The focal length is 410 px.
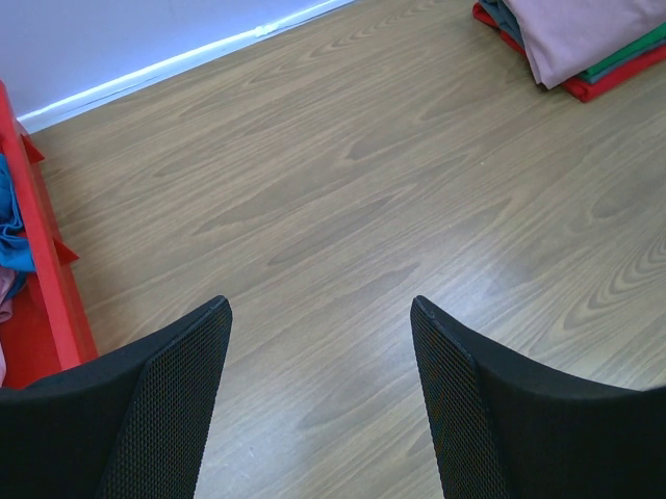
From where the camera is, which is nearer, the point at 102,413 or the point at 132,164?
the point at 102,413

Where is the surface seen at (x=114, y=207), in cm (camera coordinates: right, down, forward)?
(-24.0, -5.1, 44.0)

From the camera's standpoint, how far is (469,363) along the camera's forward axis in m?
0.086

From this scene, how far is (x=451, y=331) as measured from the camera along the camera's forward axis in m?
0.107

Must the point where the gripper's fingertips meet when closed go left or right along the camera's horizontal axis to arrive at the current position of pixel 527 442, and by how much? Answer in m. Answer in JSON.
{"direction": "right", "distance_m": 0.035}

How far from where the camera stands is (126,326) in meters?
0.382

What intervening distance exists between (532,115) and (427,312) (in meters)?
0.469

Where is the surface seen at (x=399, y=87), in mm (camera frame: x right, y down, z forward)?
(81, -214, 520)

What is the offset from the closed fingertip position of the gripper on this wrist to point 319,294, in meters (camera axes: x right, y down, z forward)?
(-0.009, 0.020, 0.247)

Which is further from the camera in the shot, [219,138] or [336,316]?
[219,138]

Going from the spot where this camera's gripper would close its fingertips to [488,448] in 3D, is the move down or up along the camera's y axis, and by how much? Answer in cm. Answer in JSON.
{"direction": "down", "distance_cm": 1.8}

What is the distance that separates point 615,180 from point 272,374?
1.415ft

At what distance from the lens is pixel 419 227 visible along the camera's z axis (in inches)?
16.93

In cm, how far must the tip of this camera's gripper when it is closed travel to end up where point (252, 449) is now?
24.5

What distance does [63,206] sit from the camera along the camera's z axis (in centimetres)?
44.1

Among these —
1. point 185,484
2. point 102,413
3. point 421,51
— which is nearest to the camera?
point 102,413

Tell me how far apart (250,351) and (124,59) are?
41.6 centimetres

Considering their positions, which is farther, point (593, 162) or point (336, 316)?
point (593, 162)

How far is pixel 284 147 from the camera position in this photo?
0.477 meters

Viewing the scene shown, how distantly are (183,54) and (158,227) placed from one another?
0.893ft

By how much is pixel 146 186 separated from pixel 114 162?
0.055 meters

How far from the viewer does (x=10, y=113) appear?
40.0 cm

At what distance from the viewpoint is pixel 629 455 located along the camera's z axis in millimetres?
44

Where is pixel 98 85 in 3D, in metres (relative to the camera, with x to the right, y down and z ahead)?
(-0.308, -0.219, 0.523)

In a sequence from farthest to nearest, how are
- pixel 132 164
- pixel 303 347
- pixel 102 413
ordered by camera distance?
pixel 132 164
pixel 303 347
pixel 102 413

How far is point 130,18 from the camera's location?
0.482 m

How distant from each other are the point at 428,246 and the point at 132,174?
13.33 inches
